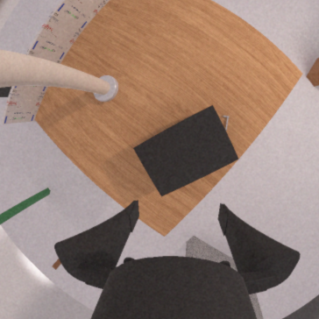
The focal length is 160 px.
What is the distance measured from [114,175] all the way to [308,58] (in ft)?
6.17

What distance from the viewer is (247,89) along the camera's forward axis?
416 mm

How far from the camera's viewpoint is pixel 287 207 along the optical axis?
1.23 metres

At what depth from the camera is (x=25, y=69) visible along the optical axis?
0.14 meters

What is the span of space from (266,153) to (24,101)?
1631 millimetres

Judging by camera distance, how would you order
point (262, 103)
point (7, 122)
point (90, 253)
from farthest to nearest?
1. point (7, 122)
2. point (262, 103)
3. point (90, 253)

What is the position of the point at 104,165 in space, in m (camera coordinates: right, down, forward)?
(-0.197, 0.023, 0.566)

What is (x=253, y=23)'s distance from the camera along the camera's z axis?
92.7cm

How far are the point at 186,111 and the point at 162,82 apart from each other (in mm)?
118

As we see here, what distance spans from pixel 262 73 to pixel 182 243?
1.61m

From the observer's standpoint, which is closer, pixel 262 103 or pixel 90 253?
pixel 90 253

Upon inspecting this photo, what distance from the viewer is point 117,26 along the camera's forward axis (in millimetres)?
446

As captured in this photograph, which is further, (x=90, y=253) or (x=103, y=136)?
(x=103, y=136)

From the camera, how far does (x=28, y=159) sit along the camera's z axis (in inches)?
68.72

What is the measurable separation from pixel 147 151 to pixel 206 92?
0.809 feet

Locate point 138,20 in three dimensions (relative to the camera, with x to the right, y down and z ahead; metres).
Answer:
(-0.092, -0.483, 0.428)

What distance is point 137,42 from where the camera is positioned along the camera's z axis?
449 millimetres

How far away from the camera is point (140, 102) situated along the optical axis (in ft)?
1.62

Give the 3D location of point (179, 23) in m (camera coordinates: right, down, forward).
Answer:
(0.048, -0.450, 0.407)

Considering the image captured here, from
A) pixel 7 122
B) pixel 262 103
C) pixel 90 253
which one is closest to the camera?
pixel 90 253

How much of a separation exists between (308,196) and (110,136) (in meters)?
1.87

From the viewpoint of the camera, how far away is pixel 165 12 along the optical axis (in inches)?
15.93
